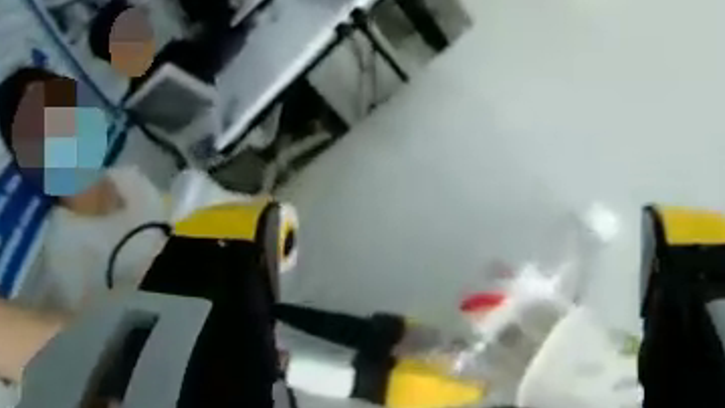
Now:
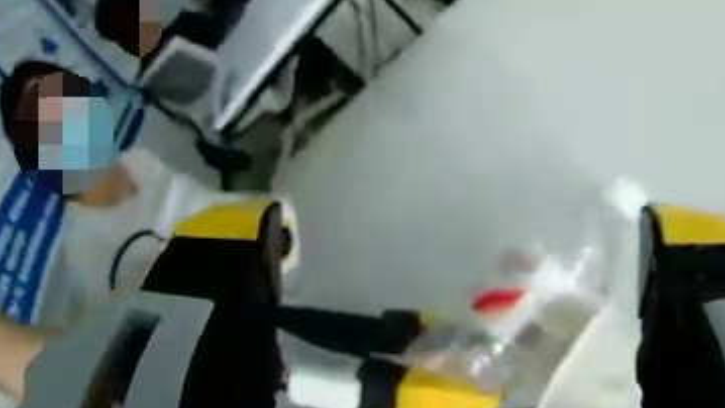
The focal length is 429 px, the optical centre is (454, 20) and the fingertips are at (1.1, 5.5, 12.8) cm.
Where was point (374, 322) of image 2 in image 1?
[364, 323]
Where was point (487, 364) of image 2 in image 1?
[471, 360]
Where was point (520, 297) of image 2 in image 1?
[502, 301]
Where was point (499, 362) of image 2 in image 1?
[482, 359]
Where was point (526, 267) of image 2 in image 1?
[507, 274]
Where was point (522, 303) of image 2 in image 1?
[503, 306]
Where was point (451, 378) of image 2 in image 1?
[438, 370]
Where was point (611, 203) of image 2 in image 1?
[588, 225]
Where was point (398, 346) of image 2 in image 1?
[387, 343]
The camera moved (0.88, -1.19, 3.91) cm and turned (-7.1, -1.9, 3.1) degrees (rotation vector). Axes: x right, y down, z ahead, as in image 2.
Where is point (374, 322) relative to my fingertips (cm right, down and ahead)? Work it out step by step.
Match in image 1: (364, 323)
Lens distortion: noticeable, but triangulation still works here
Corrected for the turn = (364, 323) rotated by (7.1, 1.9, -3.1) degrees = (399, 252)
Parallax in y = 252 - 322 = -70 px
Pixels from centre = 252 - 20 = 232 px
Depth = (focal length * move down - pixels from centre * move ahead) / parallax = (429 * (-1.19) - 232 * 3.91) / (-70) = (-510.51 - 907.12) / (-70) = -1417.63 / (-70) = 20.3 cm
Right of the camera: about -4.7 cm
Down from the camera: about 17.8 cm
Offset = (right, down, depth) - fingertips = (-4.7, 17.8, 20.3) - (1.1, 5.5, 12.8) = (-5.8, 12.3, 7.5) cm
Between the fingers? no
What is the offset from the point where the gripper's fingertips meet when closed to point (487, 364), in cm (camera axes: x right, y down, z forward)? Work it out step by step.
Match in image 1: (471, 360)
Lens distortion: noticeable, but triangulation still works here
Corrected for the turn = (471, 360) rotated by (7.1, 1.9, -3.1) degrees = (499, 280)
Parallax in y = 280 - 364 = -84 px
Pixels from centre = 280 - 20 = 260 px
Depth = (focal length * move down - pixels from centre * move ahead) / parallax = (429 * (-1.19) - 260 * 3.91) / (-84) = (-510.51 - 1016.6) / (-84) = -1527.11 / (-84) = 18.2 cm
Right of the camera: about 1.9 cm
Down from the camera: about 19.3 cm
Offset = (right, down, depth) - fingertips = (1.9, 19.3, 18.2) - (1.1, 5.5, 12.8) = (0.8, 13.8, 5.4) cm
Between the fingers? no
